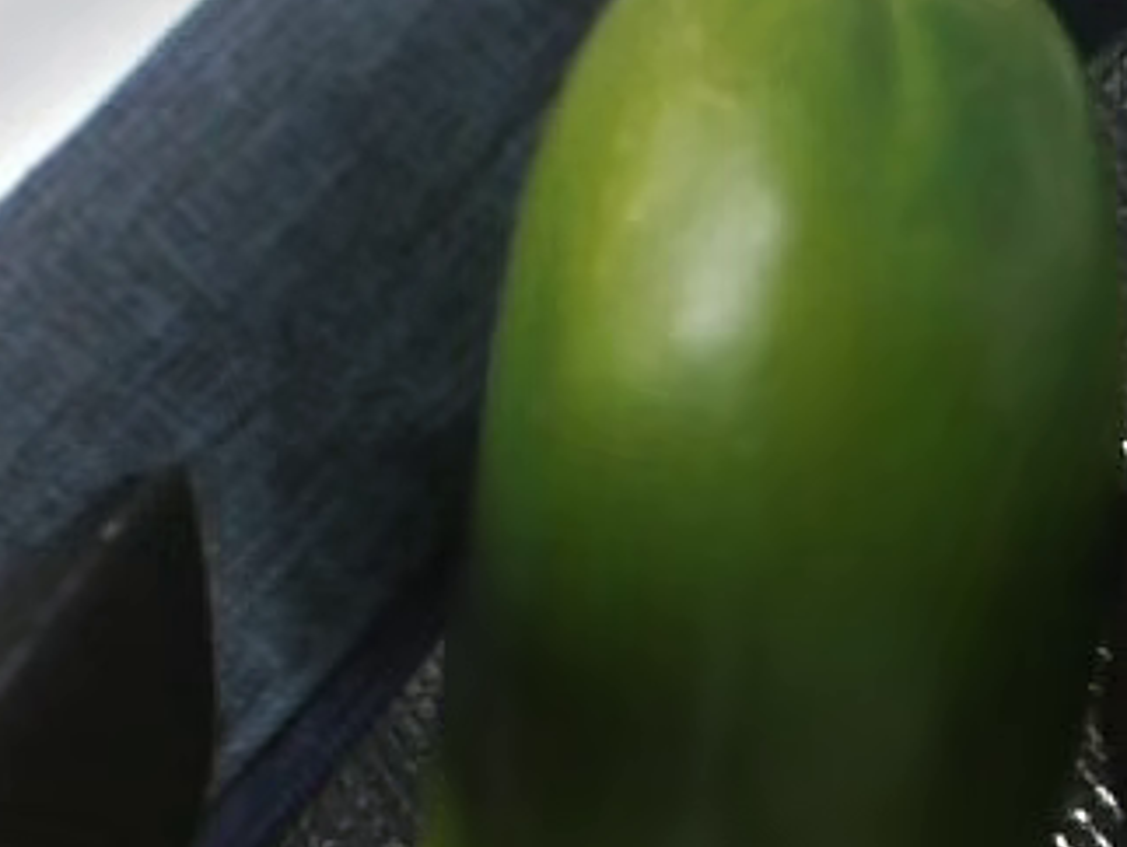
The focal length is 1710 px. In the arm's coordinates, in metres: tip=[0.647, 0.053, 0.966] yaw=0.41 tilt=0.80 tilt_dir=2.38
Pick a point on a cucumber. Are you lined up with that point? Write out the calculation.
Cucumber: pixel (775, 484)
Where the gripper would land if lowered vertically: (659, 573)
Error right in the picture: about 0.012 m
Error up in the picture: about 0.005 m
Picture right, in the arm's axes = (cos(yaw), sin(yaw)) = (cos(0.41), sin(0.41)) = (0.917, 0.399)
Picture up, in the arm's axes = (-sin(yaw), cos(yaw)) = (-0.399, 0.917)
Move = error right * picture right + error up * picture up = 0.012 * (0.917, 0.399) + 0.005 * (-0.399, 0.917) = (0.009, 0.009) m
Target = tip + move = (0.647, 0.053) + (0.009, 0.009) = (0.656, 0.062) m
Length of the move = sqrt(0.009^2 + 0.009^2) = 0.013 m
Lined up (within 0.02 m)? 0.013 < 0.02, so yes
